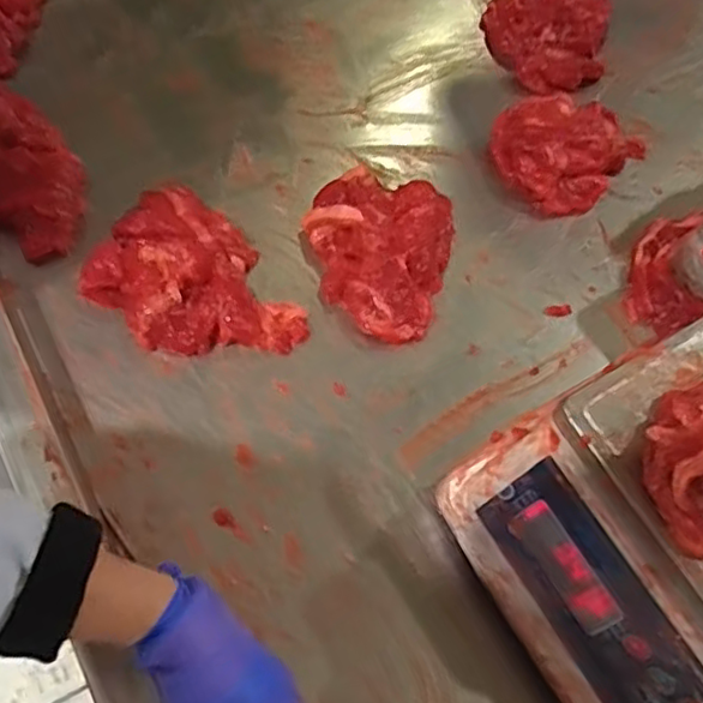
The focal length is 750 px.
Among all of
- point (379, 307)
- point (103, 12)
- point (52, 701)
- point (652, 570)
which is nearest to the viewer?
point (652, 570)

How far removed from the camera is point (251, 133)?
0.73 meters

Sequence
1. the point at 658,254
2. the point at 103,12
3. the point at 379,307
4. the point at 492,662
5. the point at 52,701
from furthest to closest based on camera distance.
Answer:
the point at 52,701 > the point at 103,12 > the point at 658,254 > the point at 379,307 > the point at 492,662

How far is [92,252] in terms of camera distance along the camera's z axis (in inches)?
24.70

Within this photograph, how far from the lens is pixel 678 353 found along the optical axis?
49.2 cm

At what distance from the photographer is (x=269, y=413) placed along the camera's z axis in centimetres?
58.9

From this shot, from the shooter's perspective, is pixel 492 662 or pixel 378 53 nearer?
pixel 492 662

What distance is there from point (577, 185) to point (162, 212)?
38.4cm

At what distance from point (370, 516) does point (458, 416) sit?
115mm

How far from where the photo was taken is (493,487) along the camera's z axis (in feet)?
1.69

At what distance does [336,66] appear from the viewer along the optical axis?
79.1 cm

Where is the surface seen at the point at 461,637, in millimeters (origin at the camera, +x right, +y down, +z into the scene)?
(79, 205, 540)

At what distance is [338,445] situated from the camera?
58.3 cm

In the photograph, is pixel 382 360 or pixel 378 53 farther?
pixel 378 53

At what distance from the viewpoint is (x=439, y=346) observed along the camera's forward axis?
63.9 cm

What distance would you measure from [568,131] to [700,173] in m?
0.16

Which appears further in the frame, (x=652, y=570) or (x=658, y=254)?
(x=658, y=254)

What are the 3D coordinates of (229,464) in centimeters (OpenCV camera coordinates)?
(-9.2, 8.5, 56.7)

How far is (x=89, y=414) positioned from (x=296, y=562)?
197 millimetres

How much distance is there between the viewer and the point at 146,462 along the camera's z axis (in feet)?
1.86

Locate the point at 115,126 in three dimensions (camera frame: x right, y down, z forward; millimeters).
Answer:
(-219, -209, 698)

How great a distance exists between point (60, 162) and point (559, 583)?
51.9 cm
